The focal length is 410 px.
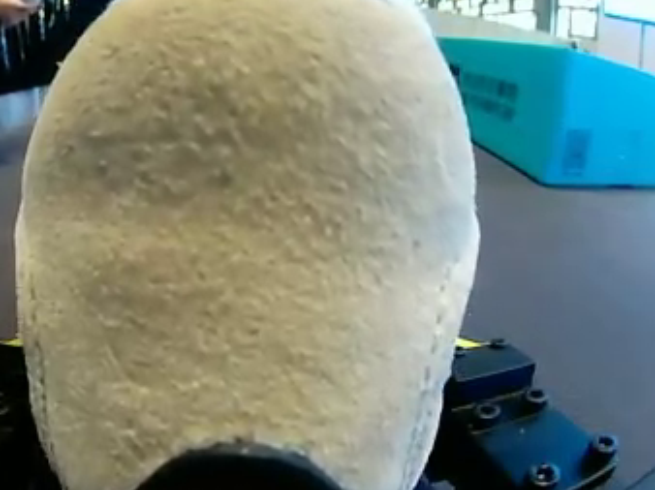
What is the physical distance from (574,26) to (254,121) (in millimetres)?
6227

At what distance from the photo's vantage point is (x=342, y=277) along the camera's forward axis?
51mm

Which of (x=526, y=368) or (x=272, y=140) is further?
(x=526, y=368)

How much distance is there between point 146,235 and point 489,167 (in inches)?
17.13

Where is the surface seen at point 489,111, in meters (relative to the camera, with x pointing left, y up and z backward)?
(-0.213, 0.159, -0.475)

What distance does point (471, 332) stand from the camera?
0.180 m

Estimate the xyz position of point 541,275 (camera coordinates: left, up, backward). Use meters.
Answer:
(-0.132, -0.024, -0.227)

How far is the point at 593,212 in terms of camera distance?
1.074ft

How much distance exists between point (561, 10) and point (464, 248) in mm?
6386

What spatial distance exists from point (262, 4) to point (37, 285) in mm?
51

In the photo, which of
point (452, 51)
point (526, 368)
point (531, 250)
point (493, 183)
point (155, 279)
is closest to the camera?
point (155, 279)

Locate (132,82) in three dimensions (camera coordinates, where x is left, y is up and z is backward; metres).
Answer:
(0.025, 0.021, -0.045)

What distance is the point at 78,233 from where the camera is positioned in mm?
47

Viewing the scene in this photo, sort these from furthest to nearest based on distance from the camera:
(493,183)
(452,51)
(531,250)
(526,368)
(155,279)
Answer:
1. (452,51)
2. (493,183)
3. (531,250)
4. (526,368)
5. (155,279)

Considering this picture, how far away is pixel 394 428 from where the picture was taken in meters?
0.056

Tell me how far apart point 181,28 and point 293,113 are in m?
0.019

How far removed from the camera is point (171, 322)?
0.047 meters

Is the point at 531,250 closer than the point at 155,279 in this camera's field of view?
No

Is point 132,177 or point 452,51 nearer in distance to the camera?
point 132,177

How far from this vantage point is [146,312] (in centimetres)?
4.7

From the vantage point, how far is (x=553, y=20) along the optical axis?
4.527 metres

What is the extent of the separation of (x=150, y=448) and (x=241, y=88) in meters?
0.048

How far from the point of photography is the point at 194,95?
0.045 metres
